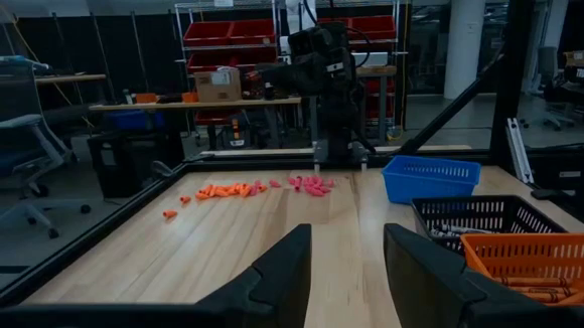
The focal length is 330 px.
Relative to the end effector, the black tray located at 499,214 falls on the right.
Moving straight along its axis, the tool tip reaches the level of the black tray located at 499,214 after 31.9cm.
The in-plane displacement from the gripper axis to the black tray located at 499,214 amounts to 23.5cm to the right and 14.1cm down.
